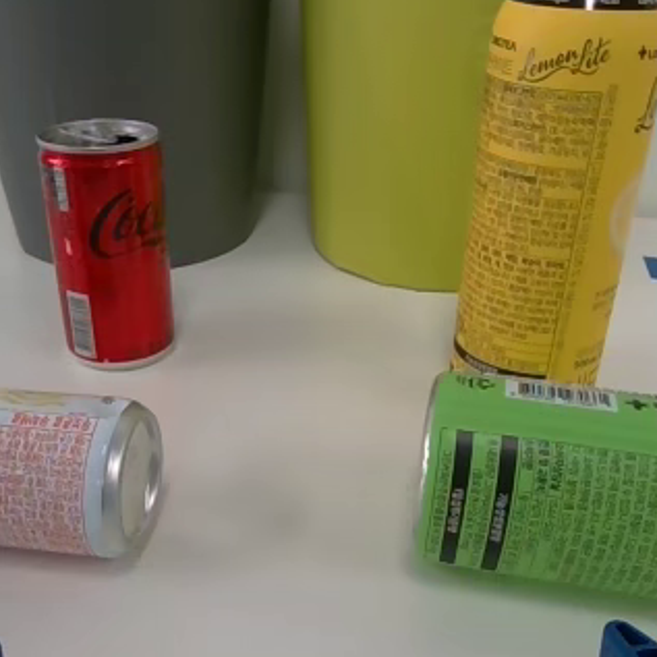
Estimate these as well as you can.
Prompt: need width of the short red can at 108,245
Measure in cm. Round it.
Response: about 5 cm

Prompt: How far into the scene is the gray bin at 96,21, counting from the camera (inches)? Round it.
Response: about 16 in

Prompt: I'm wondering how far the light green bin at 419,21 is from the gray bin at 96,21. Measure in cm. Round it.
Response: about 16 cm

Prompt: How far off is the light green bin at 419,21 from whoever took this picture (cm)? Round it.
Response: about 38 cm

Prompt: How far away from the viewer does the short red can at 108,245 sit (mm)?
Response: about 351 mm

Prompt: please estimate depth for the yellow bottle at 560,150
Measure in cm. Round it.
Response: about 29 cm

